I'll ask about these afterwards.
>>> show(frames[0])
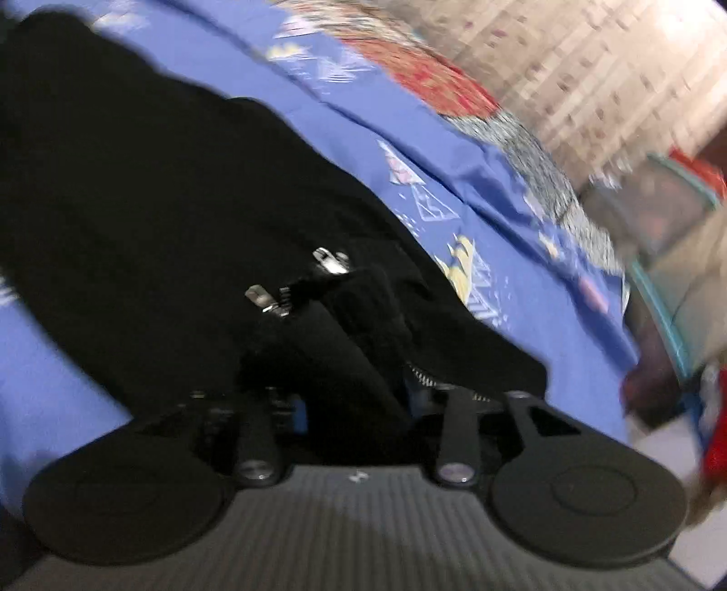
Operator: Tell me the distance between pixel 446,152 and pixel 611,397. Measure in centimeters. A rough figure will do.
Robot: About 47 cm.
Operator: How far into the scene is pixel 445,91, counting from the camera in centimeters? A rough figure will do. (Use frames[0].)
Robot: About 65 cm.
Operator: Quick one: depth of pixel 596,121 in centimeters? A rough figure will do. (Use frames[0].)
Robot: About 102 cm.
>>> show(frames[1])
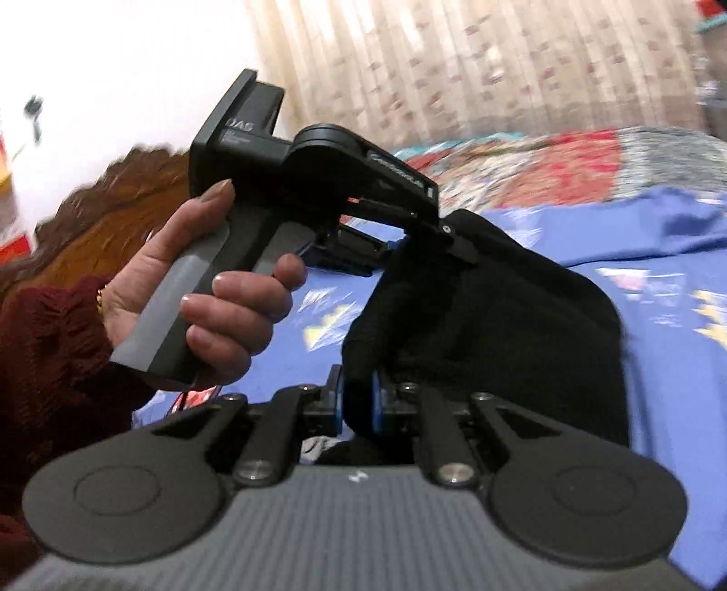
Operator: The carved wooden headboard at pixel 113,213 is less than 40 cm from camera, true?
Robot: No.
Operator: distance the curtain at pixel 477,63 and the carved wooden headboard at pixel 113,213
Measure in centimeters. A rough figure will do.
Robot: About 152 cm.
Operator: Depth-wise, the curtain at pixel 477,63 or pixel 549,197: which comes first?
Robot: Pixel 549,197.
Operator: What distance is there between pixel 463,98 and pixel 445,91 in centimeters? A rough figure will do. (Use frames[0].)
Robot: About 11 cm.
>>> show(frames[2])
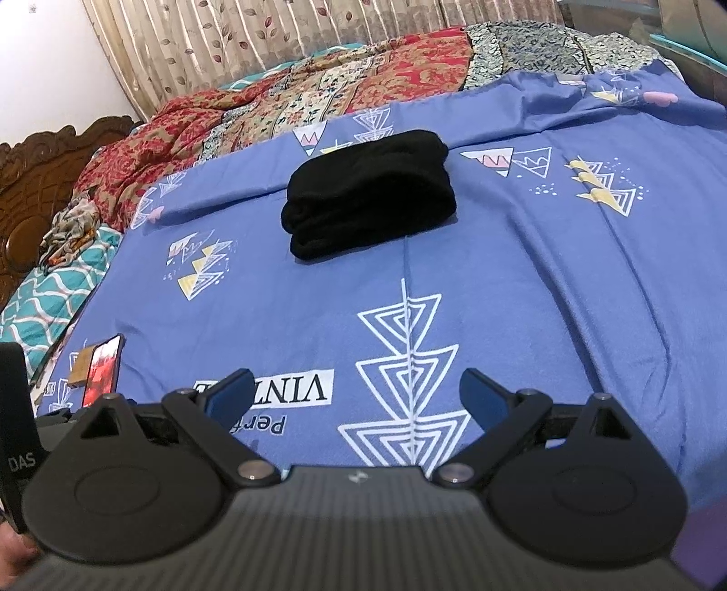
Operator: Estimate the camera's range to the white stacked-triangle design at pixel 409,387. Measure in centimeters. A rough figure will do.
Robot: About 26 cm.
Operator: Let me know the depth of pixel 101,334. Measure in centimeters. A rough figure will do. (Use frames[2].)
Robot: About 50 cm.
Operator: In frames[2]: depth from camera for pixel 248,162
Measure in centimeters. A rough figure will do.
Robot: About 70 cm.
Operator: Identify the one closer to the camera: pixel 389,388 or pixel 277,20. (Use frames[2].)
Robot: Pixel 389,388.
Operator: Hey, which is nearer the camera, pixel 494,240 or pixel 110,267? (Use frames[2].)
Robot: Pixel 494,240.
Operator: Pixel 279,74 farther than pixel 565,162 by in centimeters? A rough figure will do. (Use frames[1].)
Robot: About 92 cm.
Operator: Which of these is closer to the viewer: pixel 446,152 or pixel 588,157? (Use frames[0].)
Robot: Pixel 446,152.
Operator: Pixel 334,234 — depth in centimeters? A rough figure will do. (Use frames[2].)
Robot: About 40 cm.
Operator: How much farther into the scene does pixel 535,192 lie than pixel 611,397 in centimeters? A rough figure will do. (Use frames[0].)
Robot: About 23 cm.
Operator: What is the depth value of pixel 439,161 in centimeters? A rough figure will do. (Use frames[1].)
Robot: About 118 cm.
